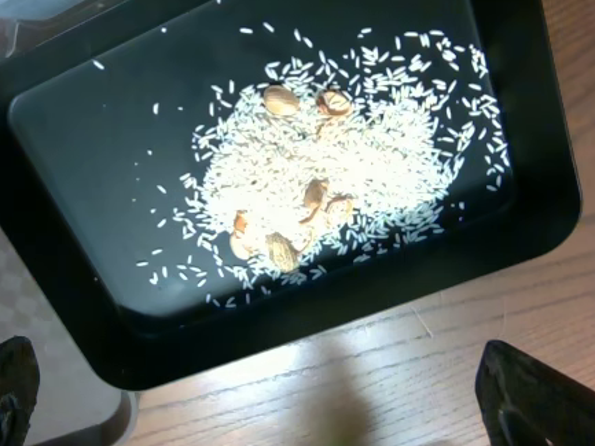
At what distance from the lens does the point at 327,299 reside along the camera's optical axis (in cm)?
26.3

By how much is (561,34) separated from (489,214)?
0.324ft

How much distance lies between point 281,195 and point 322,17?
0.310 feet

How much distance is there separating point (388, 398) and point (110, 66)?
274mm

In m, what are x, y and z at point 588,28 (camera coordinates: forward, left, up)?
(0.238, -0.146, 0.099)

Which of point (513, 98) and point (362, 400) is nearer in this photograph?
point (513, 98)

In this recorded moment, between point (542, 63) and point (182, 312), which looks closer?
point (542, 63)

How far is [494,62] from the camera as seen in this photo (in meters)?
0.234

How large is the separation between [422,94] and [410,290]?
10.4 cm

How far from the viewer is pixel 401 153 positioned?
9.85 inches

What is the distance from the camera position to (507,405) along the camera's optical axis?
0.294ft

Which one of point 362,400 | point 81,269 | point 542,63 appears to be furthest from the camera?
point 362,400

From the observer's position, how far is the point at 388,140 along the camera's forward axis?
9.72 inches

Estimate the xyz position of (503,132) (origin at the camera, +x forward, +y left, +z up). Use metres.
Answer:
(0.251, -0.110, 0.049)

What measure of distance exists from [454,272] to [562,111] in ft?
0.300

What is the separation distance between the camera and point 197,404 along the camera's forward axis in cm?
31.0

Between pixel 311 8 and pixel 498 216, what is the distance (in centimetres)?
15.5

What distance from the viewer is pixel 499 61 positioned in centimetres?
23.2

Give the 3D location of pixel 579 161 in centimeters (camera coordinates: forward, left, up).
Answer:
(26.3, -15.5, 3.5)

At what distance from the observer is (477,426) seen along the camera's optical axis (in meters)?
0.328

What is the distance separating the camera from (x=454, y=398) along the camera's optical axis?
31.9 cm

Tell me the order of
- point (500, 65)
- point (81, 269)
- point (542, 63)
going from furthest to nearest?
point (81, 269)
point (500, 65)
point (542, 63)

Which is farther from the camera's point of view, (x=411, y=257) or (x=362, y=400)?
(x=362, y=400)
